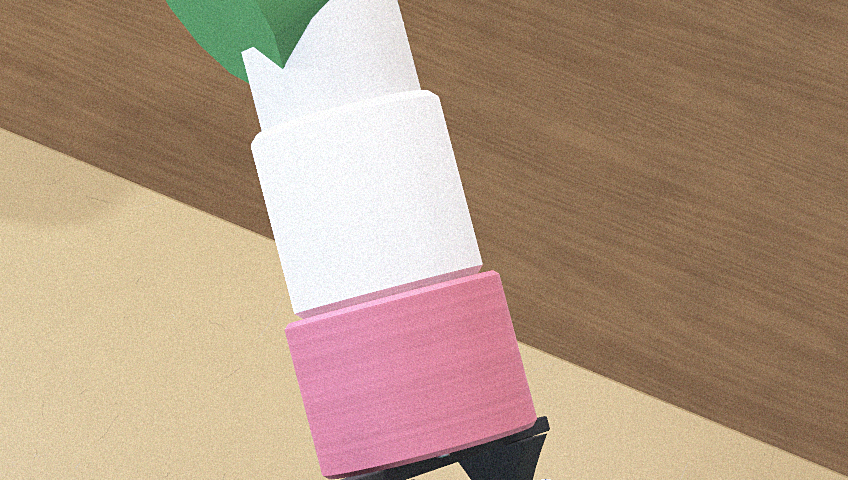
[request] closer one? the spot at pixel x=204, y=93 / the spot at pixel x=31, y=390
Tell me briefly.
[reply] The spot at pixel x=31, y=390.
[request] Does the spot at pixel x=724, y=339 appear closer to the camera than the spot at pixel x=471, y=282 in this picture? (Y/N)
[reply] N.
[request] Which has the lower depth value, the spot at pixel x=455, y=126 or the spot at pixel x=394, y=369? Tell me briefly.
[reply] It looks like the spot at pixel x=394, y=369 is nearer.
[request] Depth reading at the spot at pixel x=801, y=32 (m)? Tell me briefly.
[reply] It's about 2.15 meters away.
